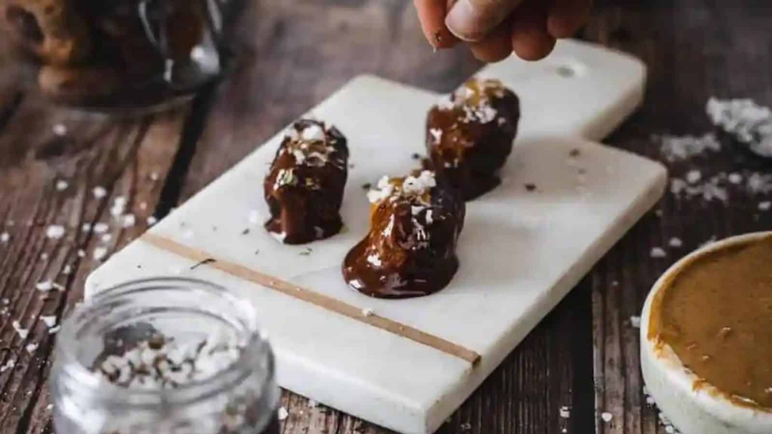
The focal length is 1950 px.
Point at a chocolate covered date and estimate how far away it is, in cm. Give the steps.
Position in the image: (407, 238)
Endpoints: (375, 296), (440, 180)
Size in pixels = sqrt((440 - 375)**2 + (296 - 180)**2) = 133 px
Real size ~ 4.5 cm
Depth = focal length * real size / size in pixels = 1950 * 4.5 / 133 = 66.0 cm
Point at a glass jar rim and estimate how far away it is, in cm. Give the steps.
Position in the image: (161, 394)
Endpoints: (56, 352), (269, 347)
Size in pixels = sqrt((269 - 56)**2 + (352 - 347)**2) = 213 px
Real size ~ 6.0 cm
Depth = focal length * real size / size in pixels = 1950 * 6.0 / 213 = 54.9 cm
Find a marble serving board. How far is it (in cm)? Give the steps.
Position in the image: (493, 236)
Endpoints: (86, 291), (651, 161)
Size in pixels = sqrt((651 - 86)**2 + (291 - 161)**2) = 580 px
Real size ~ 20.5 cm
Depth = focal length * real size / size in pixels = 1950 * 20.5 / 580 = 68.9 cm
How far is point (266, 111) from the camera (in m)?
0.81
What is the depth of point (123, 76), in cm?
78.3
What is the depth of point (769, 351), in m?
0.61
